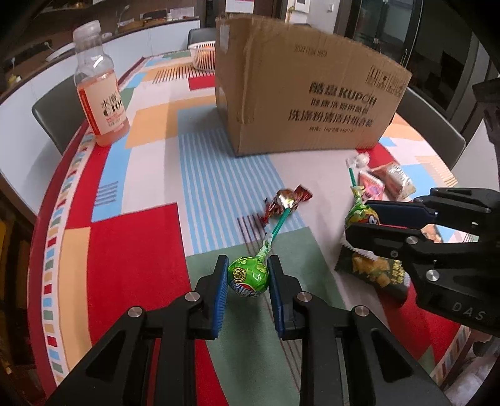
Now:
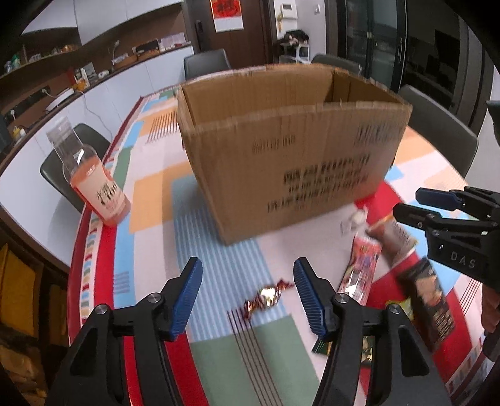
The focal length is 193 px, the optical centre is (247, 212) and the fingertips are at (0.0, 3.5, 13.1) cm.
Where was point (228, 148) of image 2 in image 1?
[278, 39]
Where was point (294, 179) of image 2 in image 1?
[317, 92]
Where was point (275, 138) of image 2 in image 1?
[312, 48]
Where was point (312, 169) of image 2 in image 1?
[333, 88]
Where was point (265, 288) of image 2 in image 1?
[283, 193]
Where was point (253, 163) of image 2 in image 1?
[292, 60]
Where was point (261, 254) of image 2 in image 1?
[274, 169]
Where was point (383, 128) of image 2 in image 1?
[388, 79]
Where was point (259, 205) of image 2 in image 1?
[285, 106]
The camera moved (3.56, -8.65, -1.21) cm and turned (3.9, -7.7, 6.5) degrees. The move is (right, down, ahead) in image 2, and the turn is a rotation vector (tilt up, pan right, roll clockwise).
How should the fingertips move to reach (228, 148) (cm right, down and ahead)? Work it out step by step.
Same point in image 1: (278, 39)
Lens distortion: too large to triangulate
Depth by eye ≈ 12.1 cm
Right of the camera ≈ -1.2 cm
Down from the camera ≈ -4.2 cm
Offset = (right, down, depth) - fingertips = (-1.2, -4.2, 12.1) - (0.0, 3.5, 13.1) = (-1.2, -7.7, -1.0) cm
Would the fingertips close on that exact spot? no
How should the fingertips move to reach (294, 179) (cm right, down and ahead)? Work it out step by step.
Same point in image 1: (317, 92)
Lens distortion: too large to triangulate
Depth by eye ≈ 16.3 cm
Right of the camera ≈ 4.1 cm
Down from the camera ≈ -2.9 cm
Offset = (right, down, depth) - fingertips = (4.1, -2.9, 16.3) - (0.0, 3.5, 13.1) = (4.1, -6.4, 3.2) cm
Would the fingertips close on that exact spot? no
